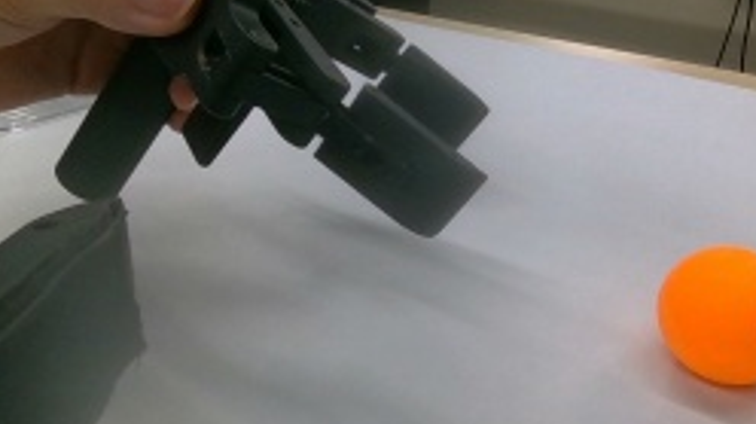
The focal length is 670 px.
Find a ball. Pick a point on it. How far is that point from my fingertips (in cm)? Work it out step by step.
Where the fingertips would meet: at (441, 215), depth ≈ 11.2 cm
Ball: at (723, 315), depth ≈ 18.1 cm
Forward = object depth - fingertip depth = 18.1 - 11.2 = 6.9 cm
Right of the fingertips ≈ 8.3 cm
Down from the fingertips ≈ 3.2 cm
Distance = √(forward² + right² + down²) = √(6.9² + 8.3² + 3.2²) = 11.3 cm
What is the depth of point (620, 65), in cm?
46.3
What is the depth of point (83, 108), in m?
0.414
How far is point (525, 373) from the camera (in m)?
0.202
